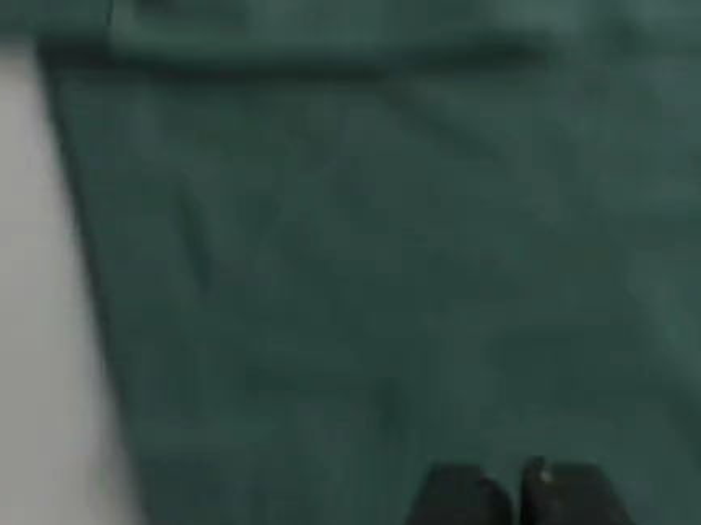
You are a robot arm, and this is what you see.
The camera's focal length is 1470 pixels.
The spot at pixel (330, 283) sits 15.8 inches from the camera.
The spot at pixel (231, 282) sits 15.7 inches from the camera.
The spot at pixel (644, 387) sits 15.6 inches from the camera.
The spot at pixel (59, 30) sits 17.3 inches from the camera.
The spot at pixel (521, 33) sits 18.0 inches from the camera.
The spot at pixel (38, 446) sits 14.6 inches from the camera.
